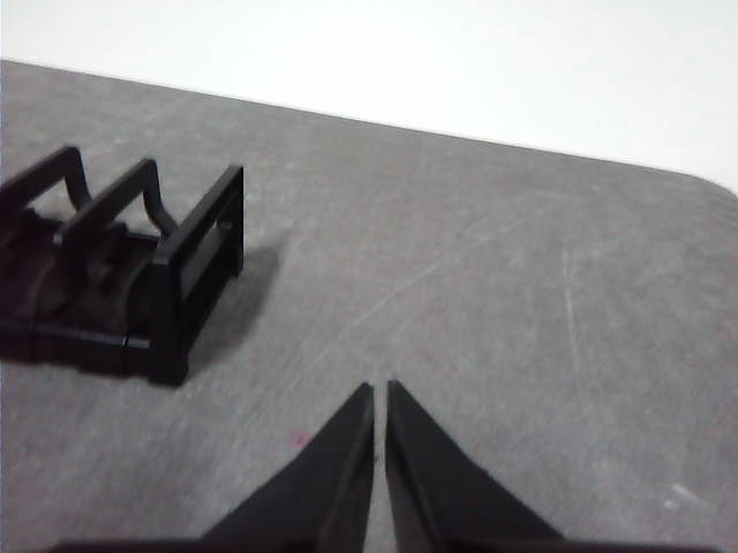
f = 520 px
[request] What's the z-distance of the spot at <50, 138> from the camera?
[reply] The camera is 50.2 centimeters from the spot at <50, 138>.
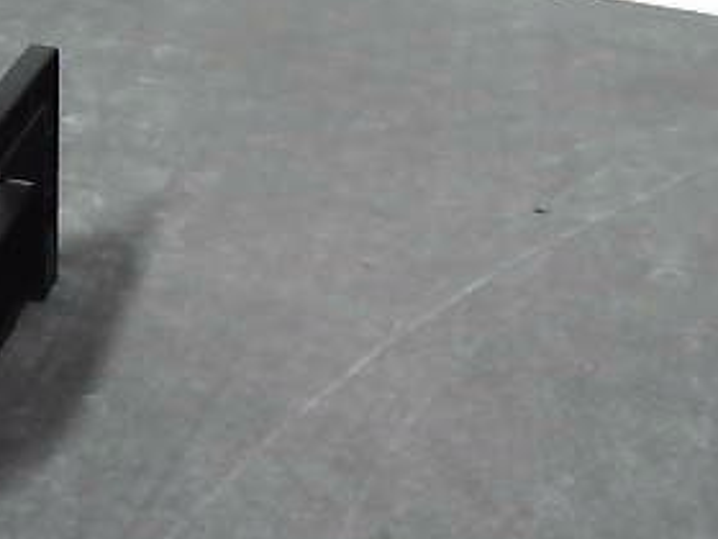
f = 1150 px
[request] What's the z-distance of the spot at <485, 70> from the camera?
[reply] The camera is 57.9 centimeters from the spot at <485, 70>.
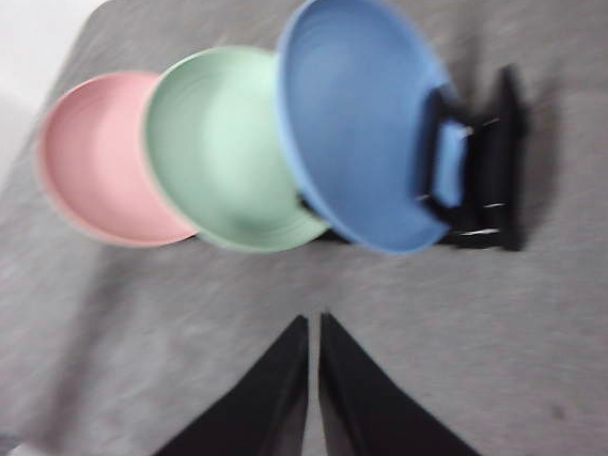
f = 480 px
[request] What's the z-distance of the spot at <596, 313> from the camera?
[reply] The camera is 32.8 centimeters from the spot at <596, 313>.
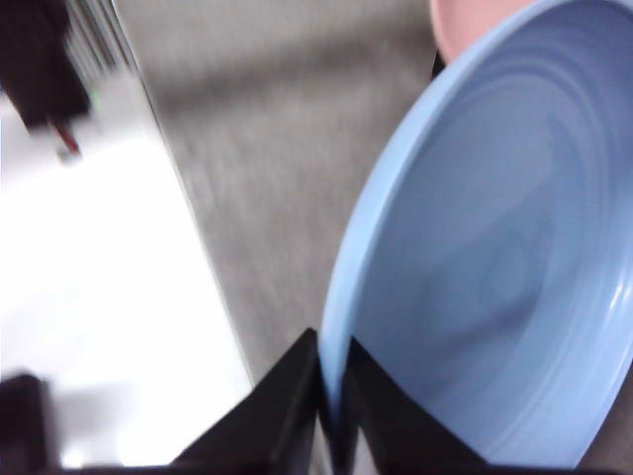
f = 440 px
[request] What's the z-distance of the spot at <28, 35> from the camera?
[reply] The camera is 33.4 centimeters from the spot at <28, 35>.
